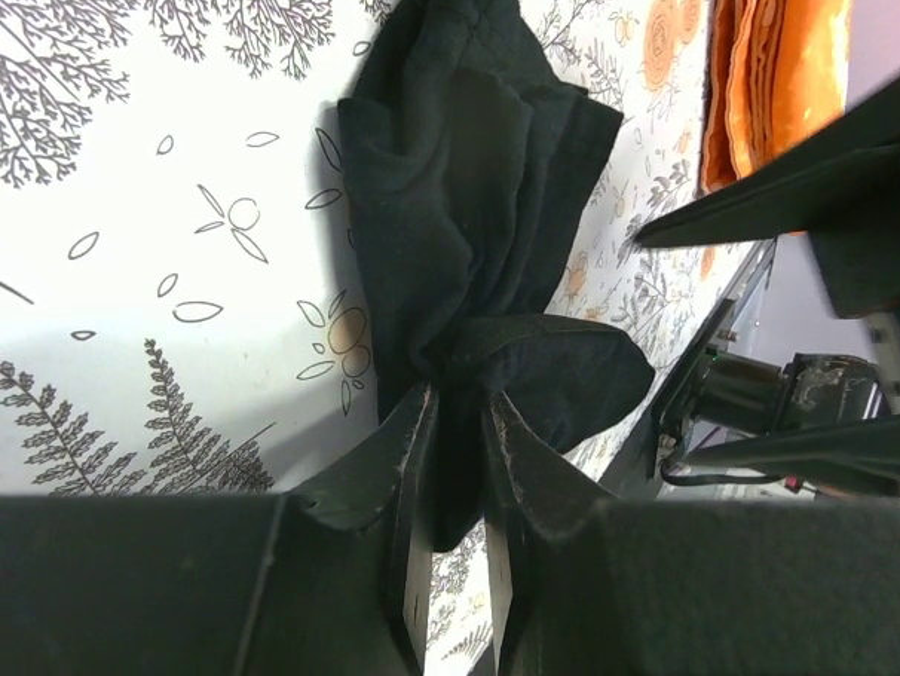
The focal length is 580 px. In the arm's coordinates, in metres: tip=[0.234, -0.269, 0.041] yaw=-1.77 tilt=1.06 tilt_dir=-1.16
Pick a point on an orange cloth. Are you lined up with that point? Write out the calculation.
Orange cloth: at (783, 14)
Going straight down, the gripper lands at: (387, 372)
Offset right in the picture ≈ 0.277 m
Offset up in the picture ≈ 0.119 m
Picture right, in the arm's axes = (cos(yaw), sin(yaw)) = (cos(-1.77), sin(-1.77)) = (-0.198, -0.980)
Picture up, in the arm's axes = (-sin(yaw), cos(yaw)) = (0.980, -0.198)
Move = offset right × picture right + offset up × picture up = 0.277 × (-0.198, -0.980) + 0.119 × (0.980, -0.198) = (0.062, -0.295) m
Goal = tip + move = (0.234, -0.269) + (0.062, -0.295) = (0.296, -0.564) m
Distance to move = √(0.062² + (-0.295)²) = 0.301 m
Lined up (within 0.02 m)? 0.301 ≥ 0.02, so no
